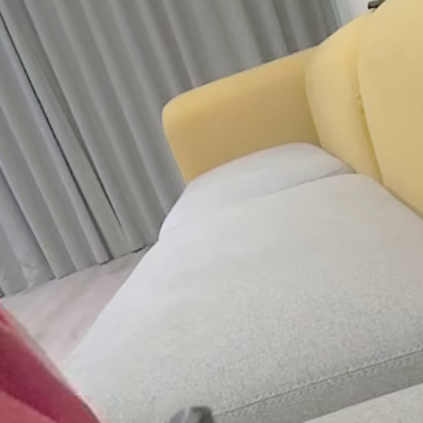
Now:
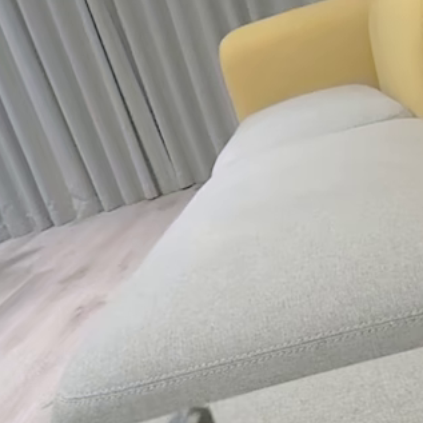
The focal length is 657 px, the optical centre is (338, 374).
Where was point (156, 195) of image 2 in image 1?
[107, 259]
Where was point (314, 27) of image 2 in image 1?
[254, 90]
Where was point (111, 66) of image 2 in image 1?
[55, 136]
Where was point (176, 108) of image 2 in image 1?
[123, 174]
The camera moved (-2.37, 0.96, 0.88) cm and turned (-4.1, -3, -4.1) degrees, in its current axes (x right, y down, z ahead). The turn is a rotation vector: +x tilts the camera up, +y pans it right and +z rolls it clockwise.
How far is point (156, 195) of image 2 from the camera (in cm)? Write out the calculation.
Same point in image 1: (107, 259)
Lens distortion: small
Corrected for the turn = (107, 259) rotated by (4.1, 3, 4.1) degrees = (152, 197)
Parallax in x = 152 - 156 = -4 px, too small to triangulate
Estimated depth ≈ 362.9 cm
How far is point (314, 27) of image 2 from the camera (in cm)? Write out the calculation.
Same point in image 1: (254, 90)
Lens distortion: small
Corrected for the turn = (254, 90) rotated by (4.1, 3, 4.1) degrees = (309, 30)
Parallax in x = 309 - 314 = -5 px, too small to triangulate
Estimated depth ≈ 254.0 cm
